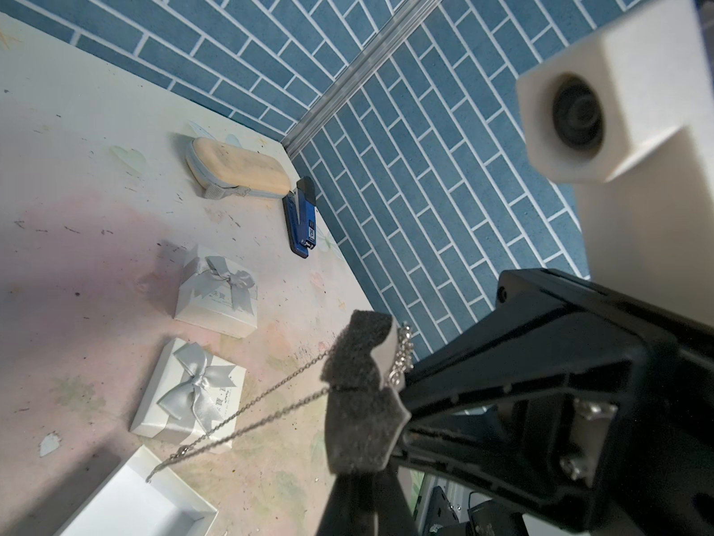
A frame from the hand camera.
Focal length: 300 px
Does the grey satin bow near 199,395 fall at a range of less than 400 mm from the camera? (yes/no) yes
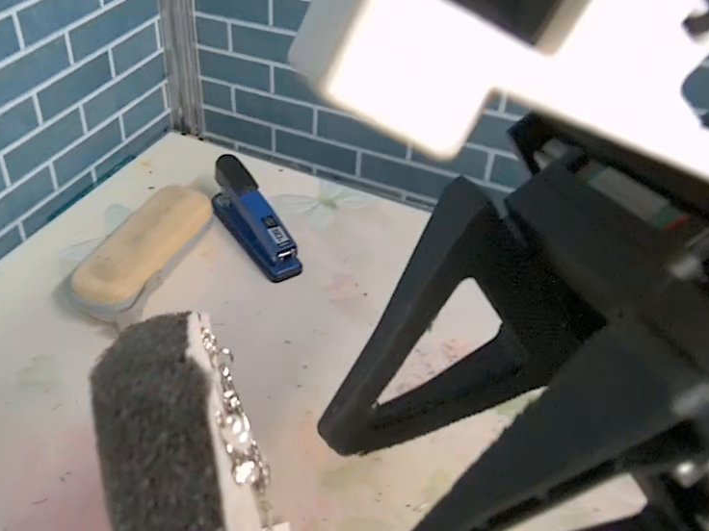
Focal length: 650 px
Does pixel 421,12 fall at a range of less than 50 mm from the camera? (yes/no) no
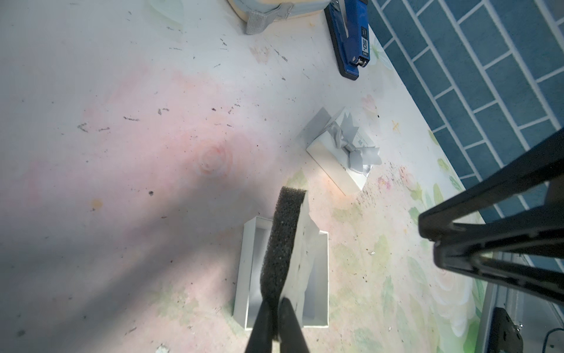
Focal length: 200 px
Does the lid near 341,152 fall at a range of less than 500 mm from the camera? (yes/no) yes
